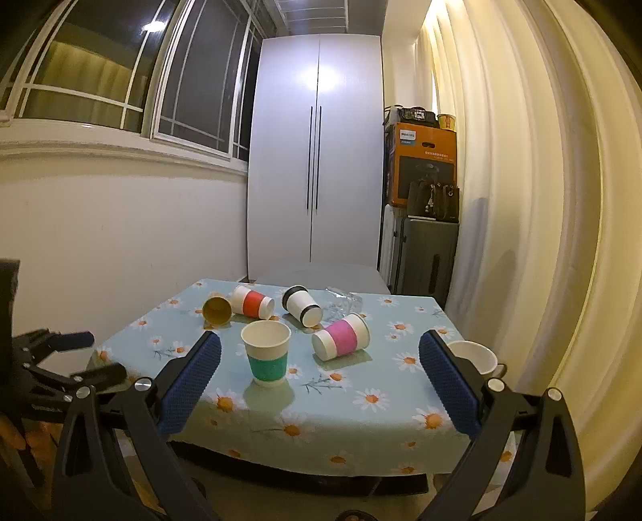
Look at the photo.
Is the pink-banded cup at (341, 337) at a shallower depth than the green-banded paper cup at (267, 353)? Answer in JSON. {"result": false}
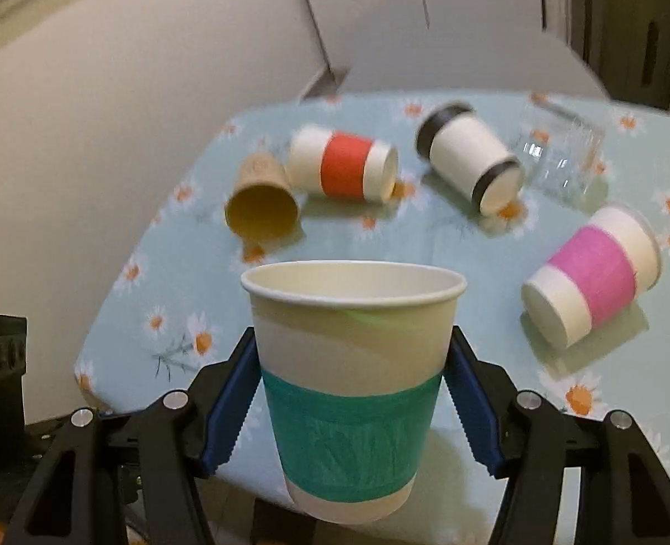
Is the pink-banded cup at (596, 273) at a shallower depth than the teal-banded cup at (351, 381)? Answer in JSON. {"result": false}
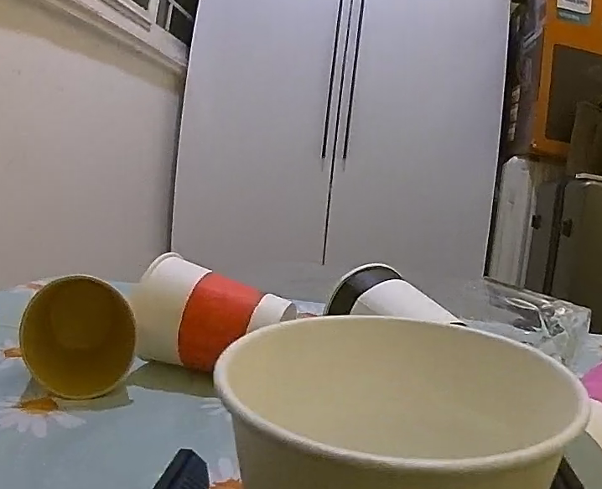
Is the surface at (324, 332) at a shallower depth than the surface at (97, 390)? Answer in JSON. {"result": true}
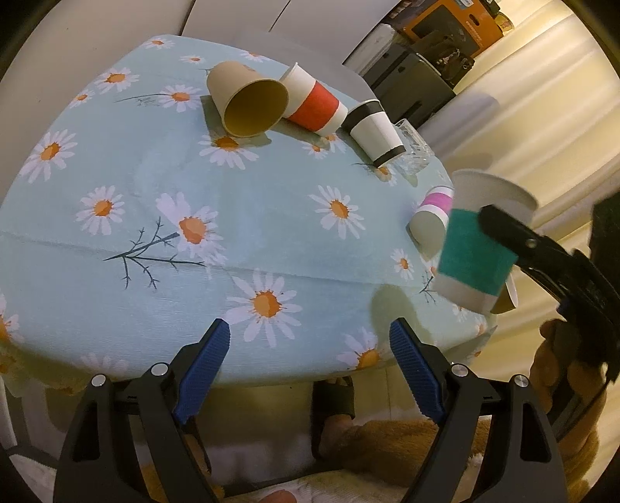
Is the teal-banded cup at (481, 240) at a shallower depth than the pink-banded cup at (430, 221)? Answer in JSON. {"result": true}
